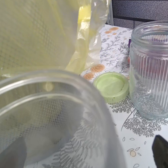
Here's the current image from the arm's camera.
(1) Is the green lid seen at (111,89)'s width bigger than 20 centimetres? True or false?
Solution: False.
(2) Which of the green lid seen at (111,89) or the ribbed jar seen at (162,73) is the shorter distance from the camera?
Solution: The ribbed jar, by the look of it.
